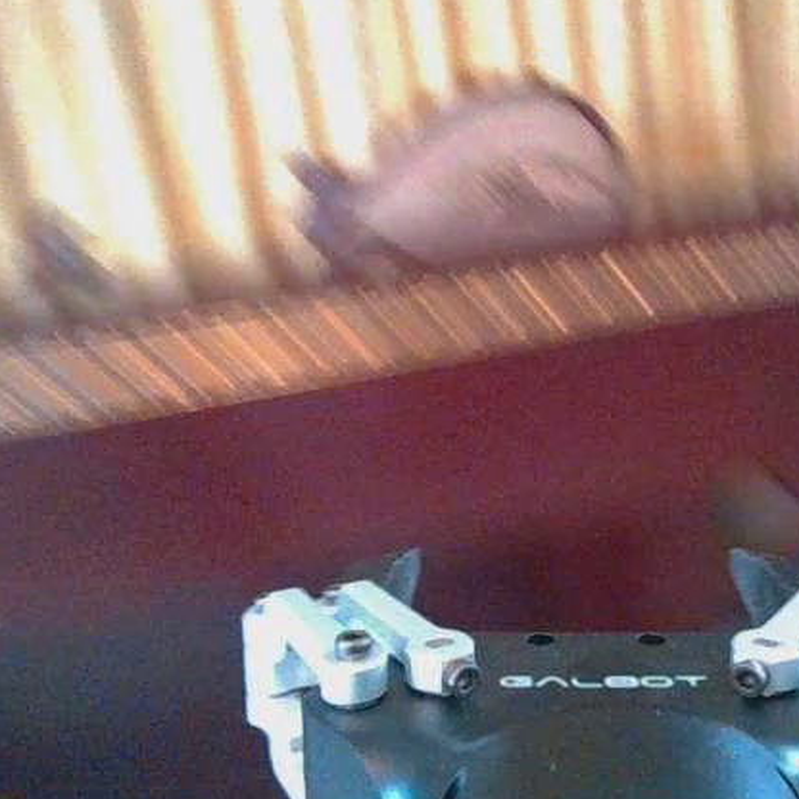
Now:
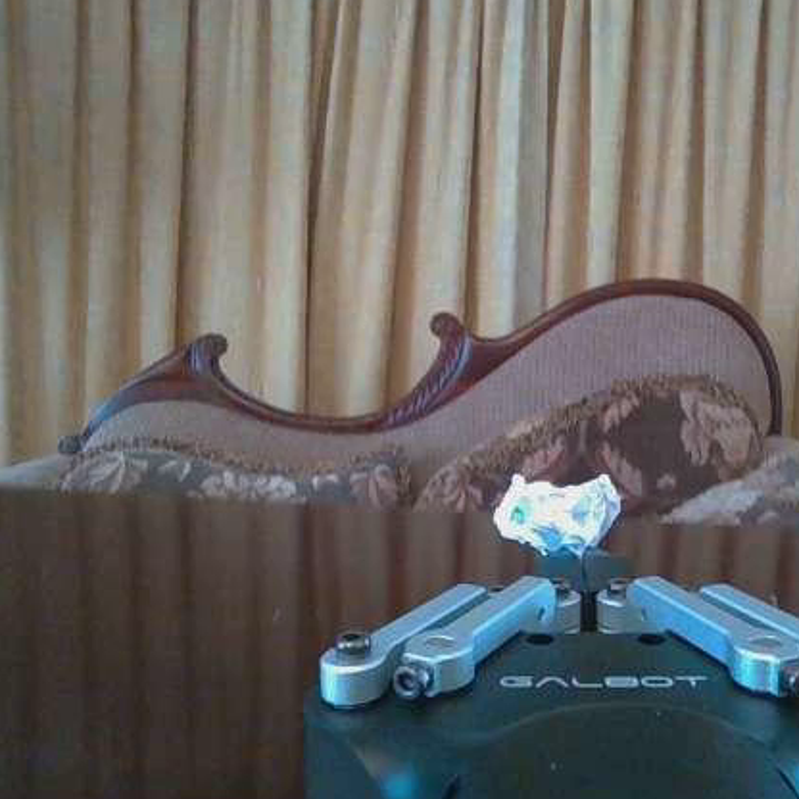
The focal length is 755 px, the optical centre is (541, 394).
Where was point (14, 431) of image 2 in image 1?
out of view
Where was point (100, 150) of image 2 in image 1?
out of view
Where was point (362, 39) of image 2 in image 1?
out of view
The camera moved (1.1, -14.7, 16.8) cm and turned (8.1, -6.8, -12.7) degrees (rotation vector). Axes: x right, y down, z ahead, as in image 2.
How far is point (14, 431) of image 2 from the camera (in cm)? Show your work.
Same point in image 1: out of view, so can't triangulate
Depth ≈ 228.3 cm
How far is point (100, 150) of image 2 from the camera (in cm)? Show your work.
Same point in image 1: out of view, so can't triangulate
Depth ≈ 224.8 cm
